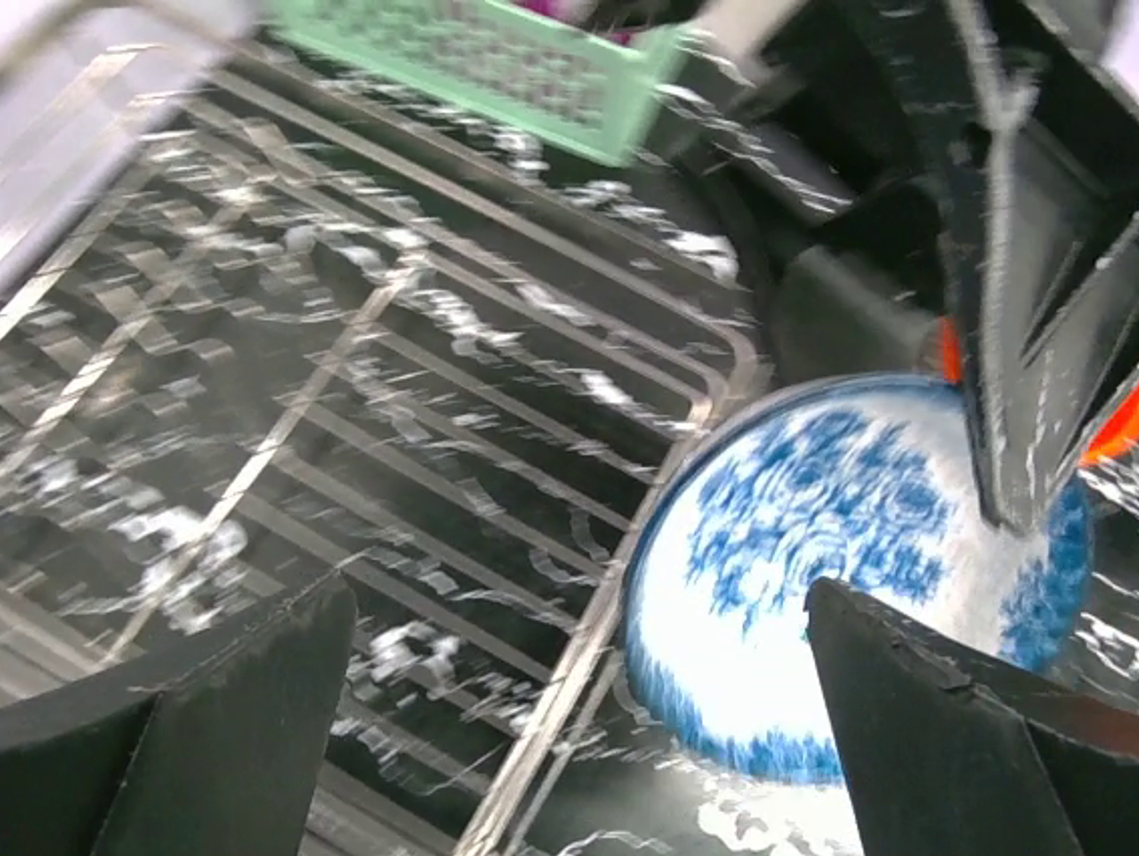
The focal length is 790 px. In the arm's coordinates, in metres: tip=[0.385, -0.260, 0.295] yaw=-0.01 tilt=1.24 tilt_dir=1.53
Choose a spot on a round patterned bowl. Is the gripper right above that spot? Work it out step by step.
Round patterned bowl: pixel (842, 478)
Going straight down, the gripper lands at: (546, 720)
Offset right in the image ≈ 0.062 m
Offset up in the image ≈ 0.034 m
Image right, in the arm's axes = (cos(yaw), sin(yaw)) = (cos(-0.01), sin(-0.01)) = (1.000, -0.010)
Image up, in the arm's axes = (-sin(yaw), cos(yaw)) = (0.010, 1.000)
Move = offset right * image right + offset up * image up = 0.062 * (1.000, -0.010) + 0.034 * (0.010, 1.000) = (0.062, 0.033) m
Target = tip + move = (0.385, -0.260) + (0.062, 0.033) = (0.447, -0.227) m
Distance to move = sqrt(0.062^2 + 0.033^2) = 0.070 m
Lined up (within 0.02 m)? 0.070 >= 0.02, so no
